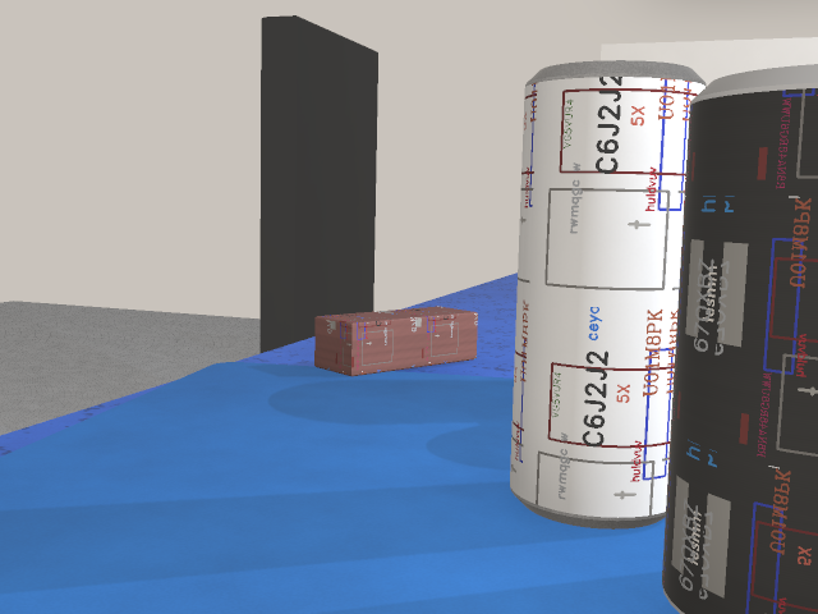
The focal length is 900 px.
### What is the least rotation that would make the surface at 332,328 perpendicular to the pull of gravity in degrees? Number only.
89

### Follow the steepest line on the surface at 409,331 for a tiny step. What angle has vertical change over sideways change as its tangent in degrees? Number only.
90

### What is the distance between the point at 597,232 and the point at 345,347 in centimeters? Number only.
25.1

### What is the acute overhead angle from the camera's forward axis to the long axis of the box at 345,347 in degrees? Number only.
49

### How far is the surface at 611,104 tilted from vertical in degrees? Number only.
0

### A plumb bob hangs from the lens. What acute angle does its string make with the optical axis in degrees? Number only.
83

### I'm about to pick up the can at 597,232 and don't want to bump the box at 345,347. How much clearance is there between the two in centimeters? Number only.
18.9

